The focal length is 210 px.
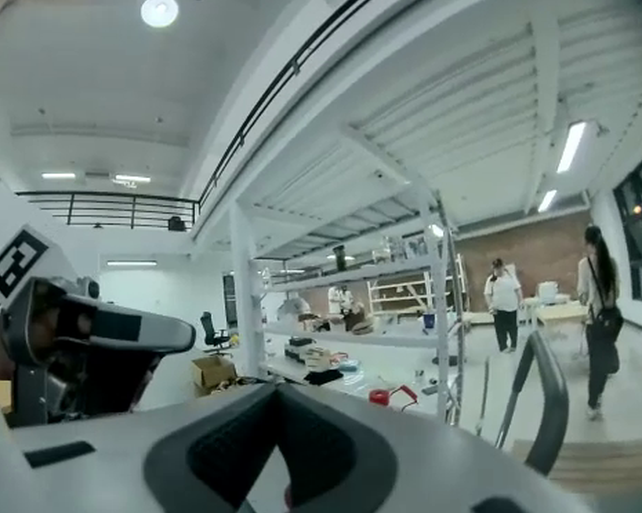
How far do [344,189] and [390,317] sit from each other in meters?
2.405

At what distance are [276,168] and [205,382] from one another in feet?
8.156

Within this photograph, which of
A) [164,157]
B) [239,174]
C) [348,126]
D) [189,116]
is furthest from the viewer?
[164,157]

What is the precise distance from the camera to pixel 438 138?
2.280m

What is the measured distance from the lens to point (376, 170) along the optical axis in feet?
9.478

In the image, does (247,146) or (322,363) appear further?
(247,146)

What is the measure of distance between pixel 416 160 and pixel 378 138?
749mm

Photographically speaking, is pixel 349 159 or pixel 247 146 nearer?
pixel 247 146

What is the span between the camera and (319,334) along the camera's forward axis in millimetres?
1552

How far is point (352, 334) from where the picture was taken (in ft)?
4.487

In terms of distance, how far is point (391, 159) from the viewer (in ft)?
8.510

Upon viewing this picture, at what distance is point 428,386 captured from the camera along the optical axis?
1244mm

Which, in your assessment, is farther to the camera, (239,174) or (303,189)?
(303,189)

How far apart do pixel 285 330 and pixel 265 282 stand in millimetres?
793

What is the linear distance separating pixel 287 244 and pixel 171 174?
695.5 centimetres

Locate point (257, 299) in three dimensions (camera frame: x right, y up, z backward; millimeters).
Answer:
(-762, -523, -2406)

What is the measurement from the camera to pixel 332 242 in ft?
7.505

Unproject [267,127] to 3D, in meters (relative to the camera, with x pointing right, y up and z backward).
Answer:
(-0.475, 1.280, -1.877)

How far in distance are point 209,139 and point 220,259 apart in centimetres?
349.3

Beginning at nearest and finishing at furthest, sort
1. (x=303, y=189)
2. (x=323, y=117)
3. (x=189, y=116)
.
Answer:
(x=323, y=117) < (x=303, y=189) < (x=189, y=116)

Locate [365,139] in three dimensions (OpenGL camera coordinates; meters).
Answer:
(0.495, 1.233, -2.153)

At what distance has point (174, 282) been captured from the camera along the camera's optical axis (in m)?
4.880

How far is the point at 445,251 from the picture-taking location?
1308 millimetres
